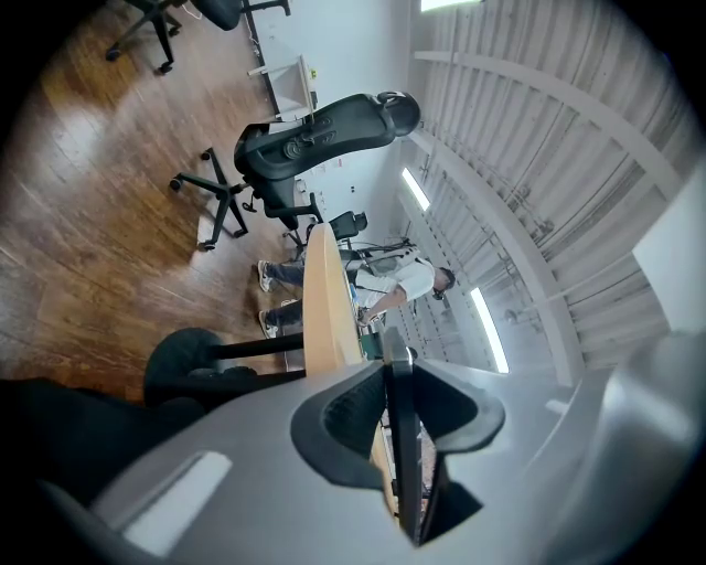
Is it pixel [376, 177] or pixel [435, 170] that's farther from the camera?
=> pixel [376, 177]
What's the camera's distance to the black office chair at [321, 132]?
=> 638 mm
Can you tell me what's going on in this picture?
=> A sideways wide-angle view from a gripper shows a room with a wooden floor, black office chairs, a light wood table and a person in a white top standing at it.
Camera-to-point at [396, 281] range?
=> 1138 mm
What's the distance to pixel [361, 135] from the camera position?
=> 556 mm
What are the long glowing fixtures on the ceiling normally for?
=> Lighting up the room
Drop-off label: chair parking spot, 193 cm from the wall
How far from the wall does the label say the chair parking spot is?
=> The label says it is 193 cm from the wall.
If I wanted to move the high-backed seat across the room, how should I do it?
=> Roll it gently on its casters
